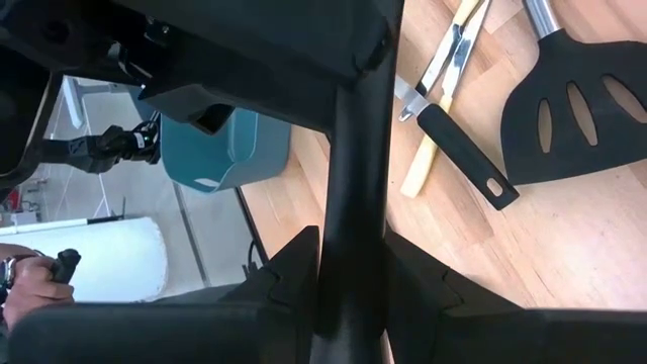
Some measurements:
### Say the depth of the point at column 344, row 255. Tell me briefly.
Depth: 0.083 m.

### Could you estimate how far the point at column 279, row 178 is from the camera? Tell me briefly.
About 0.514 m from the camera.

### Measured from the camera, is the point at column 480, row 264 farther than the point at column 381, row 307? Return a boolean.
True

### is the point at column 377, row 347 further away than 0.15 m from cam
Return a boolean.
False

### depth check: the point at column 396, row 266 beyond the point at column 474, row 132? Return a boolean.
False

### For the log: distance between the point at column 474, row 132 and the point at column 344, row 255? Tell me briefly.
I get 0.284 m.

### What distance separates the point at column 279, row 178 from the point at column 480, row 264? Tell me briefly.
0.307 m or so.

